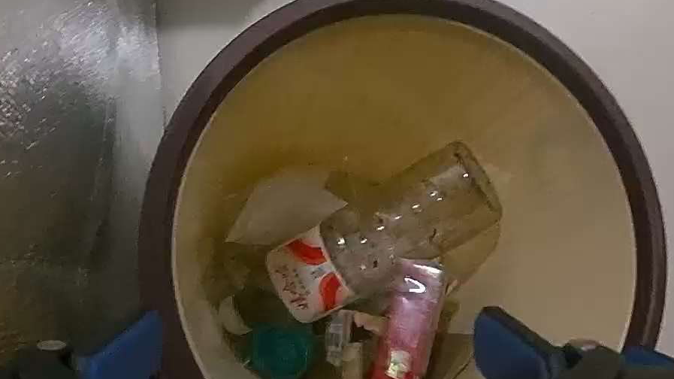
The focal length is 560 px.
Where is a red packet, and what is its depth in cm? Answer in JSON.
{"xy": [406, 335], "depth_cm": 32.3}
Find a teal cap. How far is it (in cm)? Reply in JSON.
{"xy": [279, 351], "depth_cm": 38.7}
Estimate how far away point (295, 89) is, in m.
0.284
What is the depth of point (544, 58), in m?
0.262
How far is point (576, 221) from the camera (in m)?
0.295
